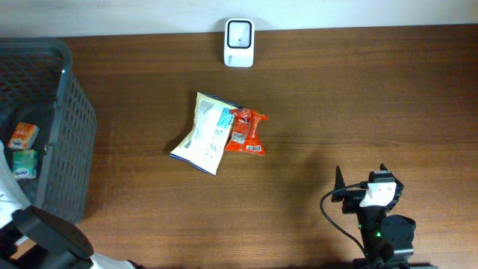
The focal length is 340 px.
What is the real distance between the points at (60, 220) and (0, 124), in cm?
33.9
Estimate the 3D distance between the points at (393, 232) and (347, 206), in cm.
13.3
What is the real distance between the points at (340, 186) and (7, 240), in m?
0.586
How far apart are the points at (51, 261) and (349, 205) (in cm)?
54.8
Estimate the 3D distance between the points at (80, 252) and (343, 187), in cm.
50.7
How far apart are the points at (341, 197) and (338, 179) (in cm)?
3.8
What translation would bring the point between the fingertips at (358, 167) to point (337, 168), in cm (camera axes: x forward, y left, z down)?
-0.9, 5.0, 0.2
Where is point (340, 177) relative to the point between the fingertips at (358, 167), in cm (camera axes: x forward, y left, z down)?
-3.4, 5.3, 2.0
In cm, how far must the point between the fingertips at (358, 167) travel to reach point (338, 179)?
7.4
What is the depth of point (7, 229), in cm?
41.8
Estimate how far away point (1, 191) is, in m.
0.438
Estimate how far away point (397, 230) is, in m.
0.592
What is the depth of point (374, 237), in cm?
62.6
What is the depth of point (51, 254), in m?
0.451
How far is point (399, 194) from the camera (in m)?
0.721
